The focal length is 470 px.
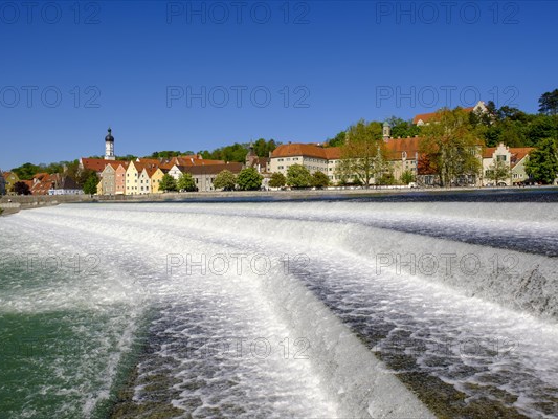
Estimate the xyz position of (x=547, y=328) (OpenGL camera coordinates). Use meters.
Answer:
(3.55, -1.58, -6.31)

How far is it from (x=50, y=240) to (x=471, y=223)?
700 inches

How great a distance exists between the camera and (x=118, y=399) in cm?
509

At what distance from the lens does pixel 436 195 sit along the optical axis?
3708 centimetres

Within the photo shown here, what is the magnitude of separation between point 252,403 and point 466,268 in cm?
515

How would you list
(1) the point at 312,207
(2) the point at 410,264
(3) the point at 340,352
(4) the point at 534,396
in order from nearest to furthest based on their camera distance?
(4) the point at 534,396
(3) the point at 340,352
(2) the point at 410,264
(1) the point at 312,207

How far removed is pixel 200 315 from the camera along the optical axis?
8.34 meters

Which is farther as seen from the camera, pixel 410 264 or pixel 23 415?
pixel 410 264

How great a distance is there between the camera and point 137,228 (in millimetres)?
20947

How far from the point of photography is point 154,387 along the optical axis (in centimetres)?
535

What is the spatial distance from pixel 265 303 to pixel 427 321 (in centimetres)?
320

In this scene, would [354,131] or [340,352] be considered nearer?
[340,352]

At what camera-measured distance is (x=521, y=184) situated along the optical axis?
77618 mm

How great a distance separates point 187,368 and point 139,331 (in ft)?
6.56

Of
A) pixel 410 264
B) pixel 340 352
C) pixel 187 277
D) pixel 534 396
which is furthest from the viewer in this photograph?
pixel 187 277

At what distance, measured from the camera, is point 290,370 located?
5.73 metres

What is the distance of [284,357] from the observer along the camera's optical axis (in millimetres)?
6147

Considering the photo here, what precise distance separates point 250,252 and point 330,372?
24.2ft

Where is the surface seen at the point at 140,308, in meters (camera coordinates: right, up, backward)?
(-2.65, -1.90, -8.96)

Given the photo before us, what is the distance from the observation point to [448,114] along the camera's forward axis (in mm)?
61456

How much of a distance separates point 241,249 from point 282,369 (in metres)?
7.86

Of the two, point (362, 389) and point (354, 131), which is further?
point (354, 131)

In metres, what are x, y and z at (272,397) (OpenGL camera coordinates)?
(-0.07, -2.01, -5.02)
